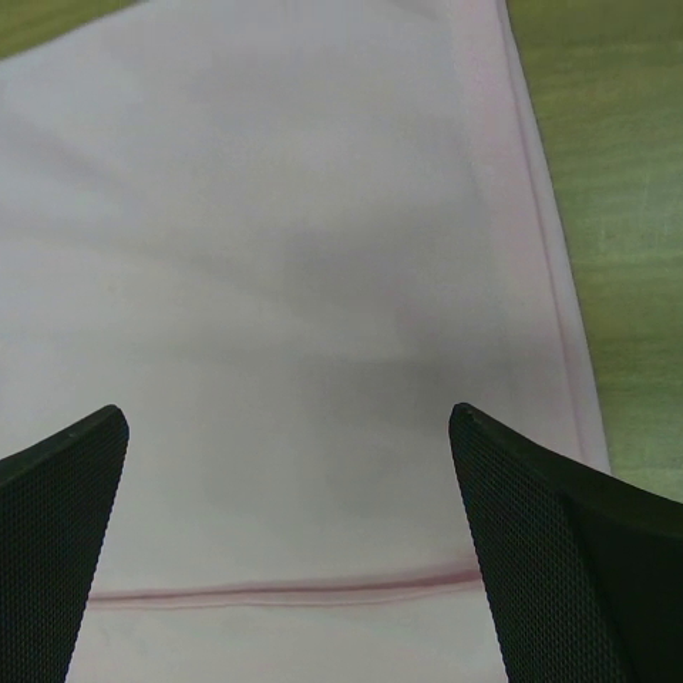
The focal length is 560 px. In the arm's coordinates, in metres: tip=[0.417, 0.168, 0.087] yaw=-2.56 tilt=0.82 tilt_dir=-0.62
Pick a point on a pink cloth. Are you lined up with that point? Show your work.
Pink cloth: at (256, 224)
Where the gripper would land if it went straight down: (357, 375)
Gap right in the picture ≈ -0.040 m
Gap up in the picture ≈ 0.059 m
Picture right, in the arm's axes = (cos(yaw), sin(yaw)) = (cos(-2.56), sin(-2.56)) = (-0.836, -0.549)
Picture up, in the arm's axes = (-sin(yaw), cos(yaw)) = (0.549, -0.836)
Move = gap right * picture right + gap up * picture up = -0.040 * (-0.836, -0.549) + 0.059 * (0.549, -0.836) = (0.066, -0.027) m
Target = tip + move = (0.417, 0.168) + (0.066, -0.027) = (0.483, 0.141) m
Length of the move = sqrt(0.066^2 + (-0.027)^2) = 0.071 m
Lined up (within 0.02 m)? 0.071 >= 0.02, so no
